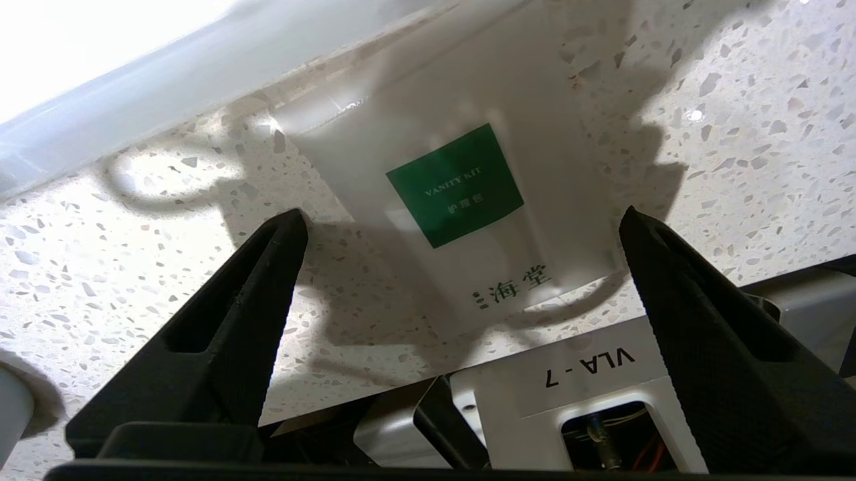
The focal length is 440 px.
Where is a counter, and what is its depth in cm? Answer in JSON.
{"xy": [120, 267], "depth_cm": 13.1}
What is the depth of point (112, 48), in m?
0.093
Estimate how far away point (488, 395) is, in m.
0.306
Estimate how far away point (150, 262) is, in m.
0.130
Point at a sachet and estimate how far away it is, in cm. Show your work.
Position in the image: (461, 200)
Edges: (351, 215), (574, 118)
Apparent size = √((574 - 351)² + (215 - 118)²) = 243 px
Real size ≈ 6.6 cm
Distance = focal length × real size / apparent size = 440 × 6.6 / 243 = 12.0 cm
